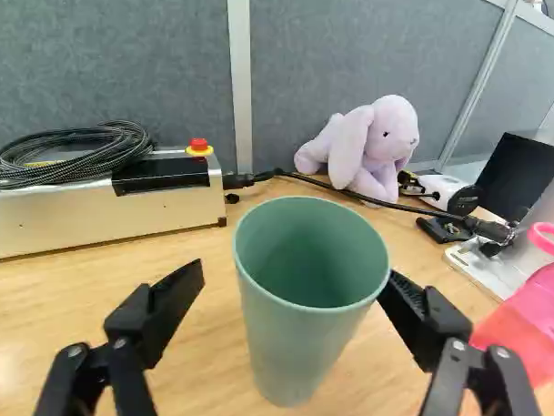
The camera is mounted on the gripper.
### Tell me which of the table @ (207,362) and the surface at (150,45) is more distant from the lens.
surface at (150,45)

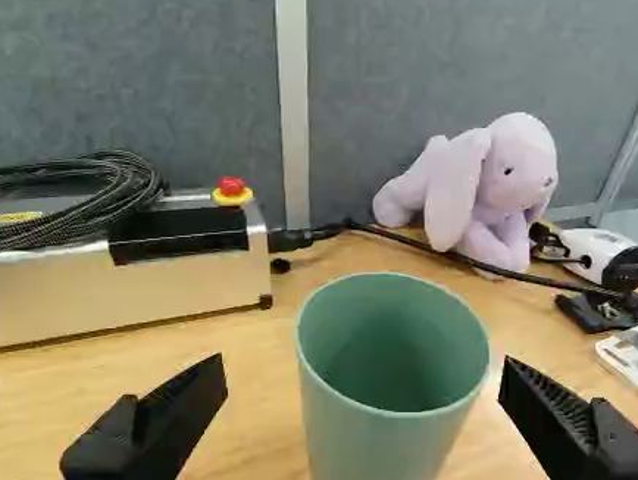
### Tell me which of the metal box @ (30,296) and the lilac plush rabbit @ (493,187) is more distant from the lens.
lilac plush rabbit

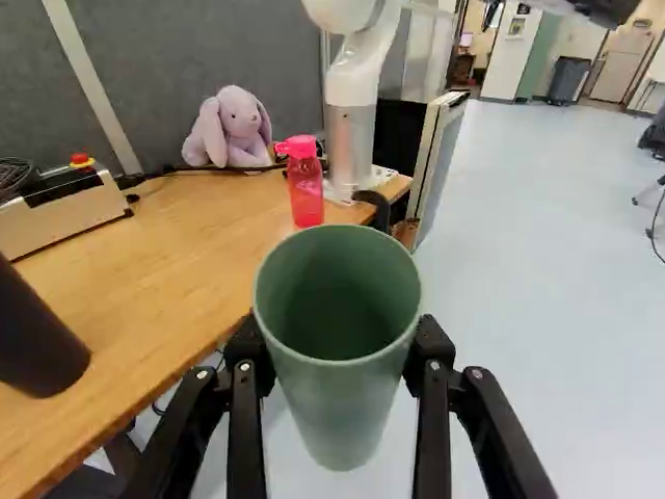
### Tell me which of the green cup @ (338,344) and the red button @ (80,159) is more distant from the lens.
red button

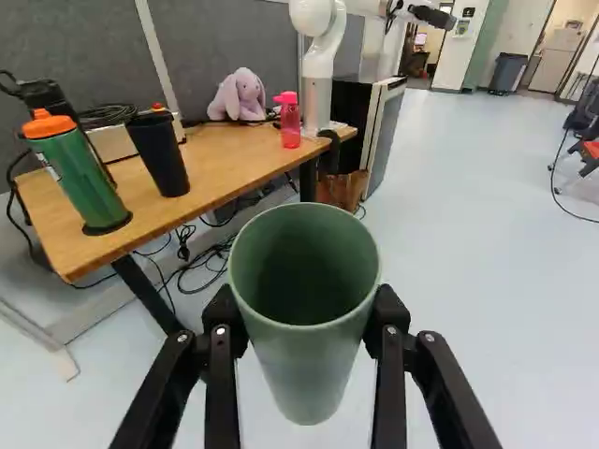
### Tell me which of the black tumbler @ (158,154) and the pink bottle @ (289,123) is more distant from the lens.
pink bottle

